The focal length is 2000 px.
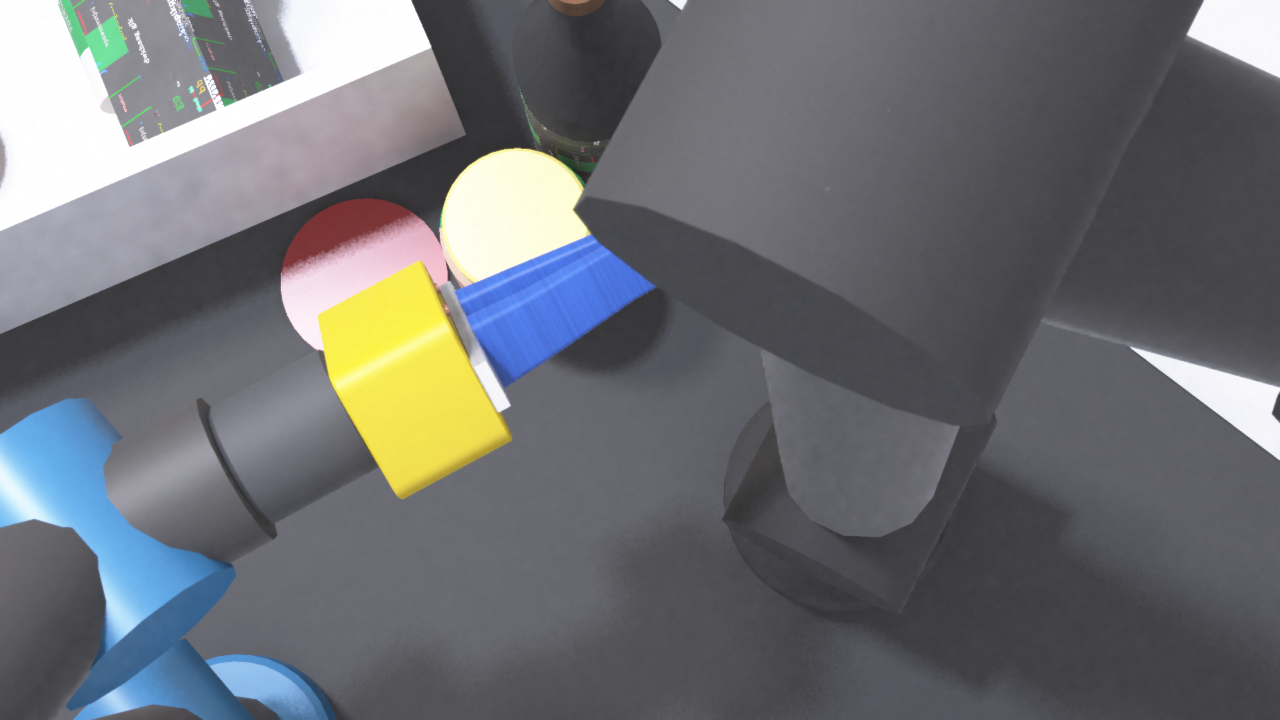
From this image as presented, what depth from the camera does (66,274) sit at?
1134 mm

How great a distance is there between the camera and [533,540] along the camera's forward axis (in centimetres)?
116.2

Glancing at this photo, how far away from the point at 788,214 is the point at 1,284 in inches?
31.94

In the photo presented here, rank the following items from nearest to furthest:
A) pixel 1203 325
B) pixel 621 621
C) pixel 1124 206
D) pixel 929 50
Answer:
pixel 929 50, pixel 1124 206, pixel 1203 325, pixel 621 621

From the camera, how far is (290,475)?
2.534ft

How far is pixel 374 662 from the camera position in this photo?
1.15 m

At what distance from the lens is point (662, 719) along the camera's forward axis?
1.15m

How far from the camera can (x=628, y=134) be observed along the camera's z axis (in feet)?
1.36

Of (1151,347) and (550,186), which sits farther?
(550,186)

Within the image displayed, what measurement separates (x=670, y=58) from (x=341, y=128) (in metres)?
0.70

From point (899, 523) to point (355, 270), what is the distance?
15.65 inches

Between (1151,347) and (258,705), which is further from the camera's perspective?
(258,705)

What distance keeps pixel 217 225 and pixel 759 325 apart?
30.05 inches

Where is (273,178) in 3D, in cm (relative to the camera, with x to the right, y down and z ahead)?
(-20.6, -10.2, 112.6)

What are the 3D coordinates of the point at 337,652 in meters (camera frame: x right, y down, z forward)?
(-0.174, 0.169, 1.154)

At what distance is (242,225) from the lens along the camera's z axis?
1185mm

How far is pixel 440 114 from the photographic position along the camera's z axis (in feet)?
3.75

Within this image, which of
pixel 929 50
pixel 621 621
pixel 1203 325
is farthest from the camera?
pixel 621 621

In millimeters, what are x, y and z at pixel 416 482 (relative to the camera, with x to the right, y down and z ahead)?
(-85, 46, 758)

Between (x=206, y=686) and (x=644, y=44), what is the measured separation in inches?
15.04

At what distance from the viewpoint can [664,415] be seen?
3.844 ft

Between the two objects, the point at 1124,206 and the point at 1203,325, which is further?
the point at 1203,325

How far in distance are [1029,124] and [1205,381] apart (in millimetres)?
1671
